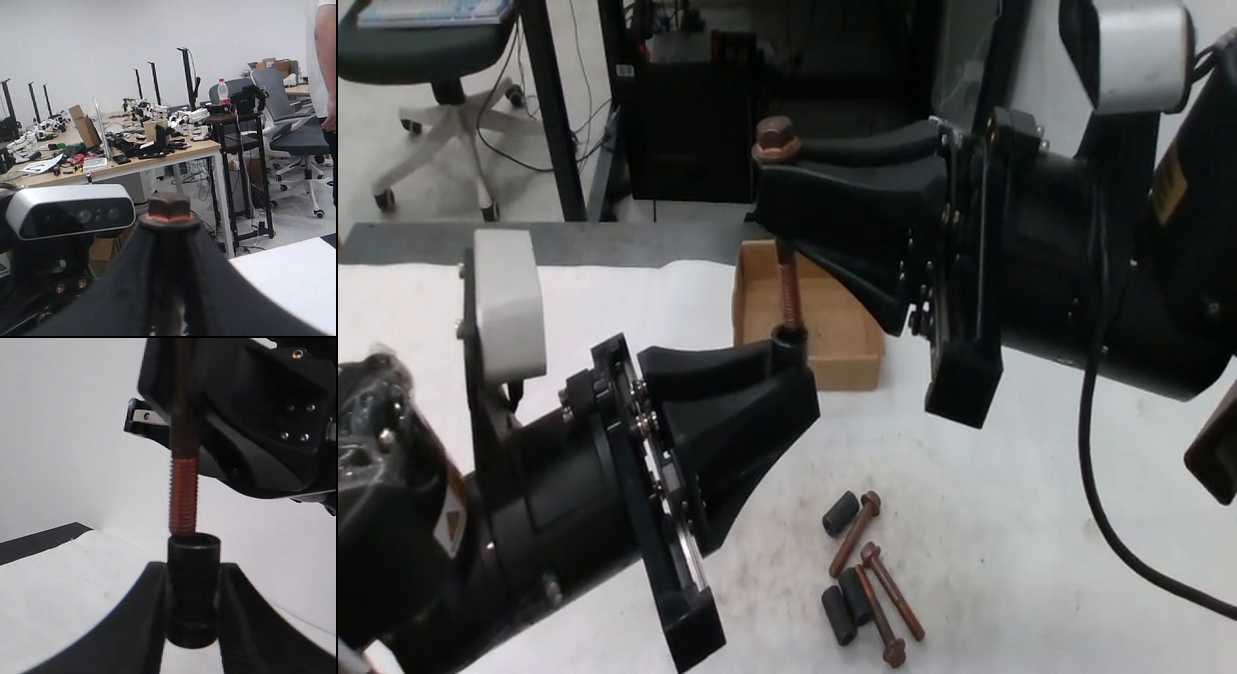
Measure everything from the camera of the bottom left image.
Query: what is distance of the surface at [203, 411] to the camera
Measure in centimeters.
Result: approximately 10.1 cm
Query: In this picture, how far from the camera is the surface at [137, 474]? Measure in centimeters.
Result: approximately 74.8 cm
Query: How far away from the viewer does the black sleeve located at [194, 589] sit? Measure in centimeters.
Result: approximately 10.5 cm
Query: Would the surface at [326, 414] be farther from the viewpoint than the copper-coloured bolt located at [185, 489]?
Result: yes
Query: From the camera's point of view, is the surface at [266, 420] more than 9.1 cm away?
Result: yes
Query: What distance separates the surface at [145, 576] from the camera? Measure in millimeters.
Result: approximately 104 mm
